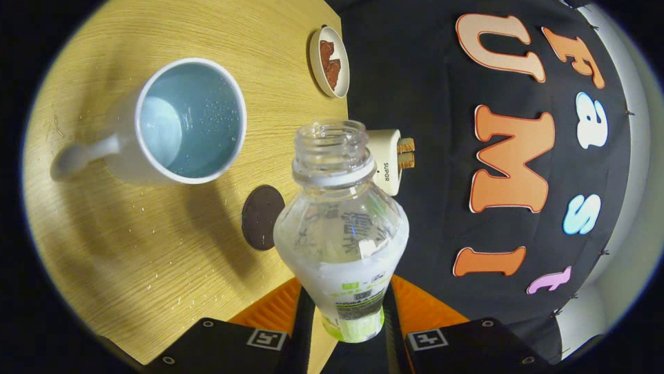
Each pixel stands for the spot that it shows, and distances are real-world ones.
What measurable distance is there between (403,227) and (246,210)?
0.240m

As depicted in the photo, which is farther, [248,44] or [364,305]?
[248,44]

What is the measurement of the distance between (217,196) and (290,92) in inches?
10.58

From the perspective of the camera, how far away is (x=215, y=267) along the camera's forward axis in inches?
8.45

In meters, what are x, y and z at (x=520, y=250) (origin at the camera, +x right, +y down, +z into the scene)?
(0.651, 0.264, 0.556)

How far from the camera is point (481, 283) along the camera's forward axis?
0.637 meters

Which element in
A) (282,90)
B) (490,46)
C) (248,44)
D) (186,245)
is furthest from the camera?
(490,46)

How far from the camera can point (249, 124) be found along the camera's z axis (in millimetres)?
297

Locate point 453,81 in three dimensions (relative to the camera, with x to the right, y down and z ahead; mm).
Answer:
(342, -346, 513)

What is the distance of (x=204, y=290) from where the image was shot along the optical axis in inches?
7.49

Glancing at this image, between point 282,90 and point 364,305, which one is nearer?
point 364,305

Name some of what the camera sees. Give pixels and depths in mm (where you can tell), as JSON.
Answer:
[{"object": "cup", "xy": [189, 122]}, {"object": "dark coaster", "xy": [260, 217], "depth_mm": 309}, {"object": "uncapped bottle", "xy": [344, 229], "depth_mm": 81}]

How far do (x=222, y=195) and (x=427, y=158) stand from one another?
54.6 cm

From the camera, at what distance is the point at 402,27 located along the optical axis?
0.516 m

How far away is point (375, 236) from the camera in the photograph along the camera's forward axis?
3.16 inches

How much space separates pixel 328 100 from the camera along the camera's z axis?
1.821 ft

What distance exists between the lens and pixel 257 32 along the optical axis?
0.902 ft

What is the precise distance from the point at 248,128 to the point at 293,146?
0.125 meters
